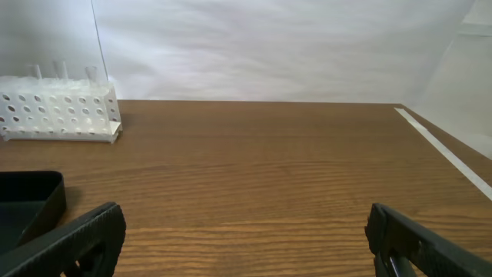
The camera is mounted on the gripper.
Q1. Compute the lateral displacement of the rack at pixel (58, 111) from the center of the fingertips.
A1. left 0.322 metres

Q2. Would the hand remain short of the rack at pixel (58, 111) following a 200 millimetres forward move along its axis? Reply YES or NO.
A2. YES

